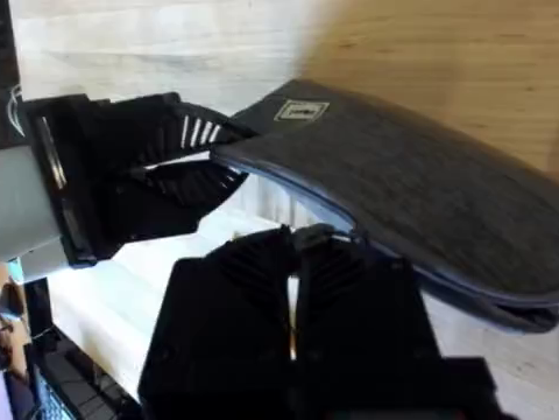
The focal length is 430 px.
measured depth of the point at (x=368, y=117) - 280 millimeters
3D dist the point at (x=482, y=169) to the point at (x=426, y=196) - 52 millimeters
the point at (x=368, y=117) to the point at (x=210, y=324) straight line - 201 millimeters
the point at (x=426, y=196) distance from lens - 217 millimeters
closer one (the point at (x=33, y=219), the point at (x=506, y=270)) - the point at (x=506, y=270)
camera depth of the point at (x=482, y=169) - 244 millimeters
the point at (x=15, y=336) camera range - 1426 millimeters
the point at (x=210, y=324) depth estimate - 121 millimeters
